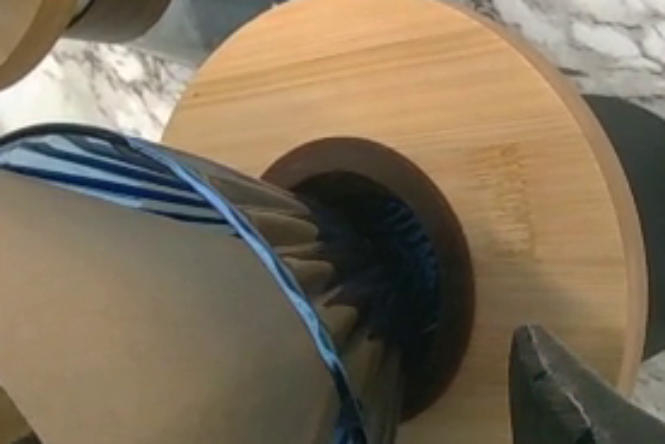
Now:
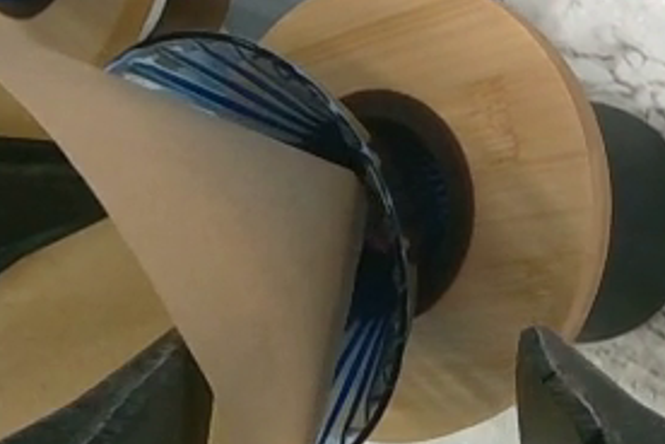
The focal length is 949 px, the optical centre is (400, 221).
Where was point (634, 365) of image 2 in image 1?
[658, 383]
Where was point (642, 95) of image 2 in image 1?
out of view
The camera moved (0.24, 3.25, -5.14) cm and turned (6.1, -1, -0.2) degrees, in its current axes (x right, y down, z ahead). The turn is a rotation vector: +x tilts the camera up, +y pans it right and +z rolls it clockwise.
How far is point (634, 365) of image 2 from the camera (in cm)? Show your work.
Same point in image 1: (658, 383)
Lens distortion: small
Corrected for the turn = (658, 383) rotated by (-6.1, 1, 0.2) degrees = (682, 491)
Shift in y = 491 − 365 = 126 px
Pixels from centre = 491 − 221 = 270 px
Depth = (focal length × move down − pixels from centre × move ahead) / shift = (949 × 3.25 − 270 × (-5.14)) / 126 = (3084.25 − (-1387.8)) / 126 = 4472.05 / 126 = 35.5 cm
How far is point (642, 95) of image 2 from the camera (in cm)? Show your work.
Same point in image 1: out of view, so can't triangulate
Depth ≈ 35.2 cm
